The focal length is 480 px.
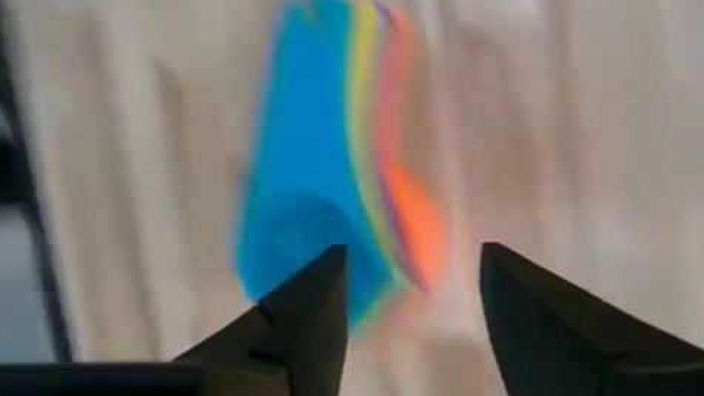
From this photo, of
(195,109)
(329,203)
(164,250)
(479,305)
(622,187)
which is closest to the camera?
(329,203)

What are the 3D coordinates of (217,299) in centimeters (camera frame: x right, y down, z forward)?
(-8.4, 6.3, 30.5)

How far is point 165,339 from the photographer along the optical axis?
1.092 ft

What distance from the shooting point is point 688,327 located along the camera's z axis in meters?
0.189

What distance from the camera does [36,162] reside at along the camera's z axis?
362 mm

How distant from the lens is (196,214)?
11.77 inches

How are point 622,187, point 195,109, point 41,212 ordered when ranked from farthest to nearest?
1. point 41,212
2. point 195,109
3. point 622,187

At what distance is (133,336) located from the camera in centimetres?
34.8

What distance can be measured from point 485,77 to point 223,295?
0.664ft

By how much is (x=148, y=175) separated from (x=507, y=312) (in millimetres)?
278

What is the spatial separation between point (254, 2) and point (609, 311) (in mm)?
237

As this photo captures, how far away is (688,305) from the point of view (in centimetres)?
18.8

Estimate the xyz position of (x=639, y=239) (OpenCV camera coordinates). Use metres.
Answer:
(0.119, 0.017, 0.191)

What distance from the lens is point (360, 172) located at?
16.5 centimetres

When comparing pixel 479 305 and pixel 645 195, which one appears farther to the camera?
pixel 479 305

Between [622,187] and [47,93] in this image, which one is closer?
[622,187]

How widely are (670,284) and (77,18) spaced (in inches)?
14.46

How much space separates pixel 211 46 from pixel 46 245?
0.223 metres

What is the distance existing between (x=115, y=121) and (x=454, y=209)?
0.750ft

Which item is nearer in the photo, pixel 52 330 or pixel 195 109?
pixel 195 109

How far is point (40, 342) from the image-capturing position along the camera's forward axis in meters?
0.403

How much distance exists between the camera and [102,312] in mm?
359

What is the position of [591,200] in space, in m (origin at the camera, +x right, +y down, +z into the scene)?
(0.101, 0.001, 0.197)
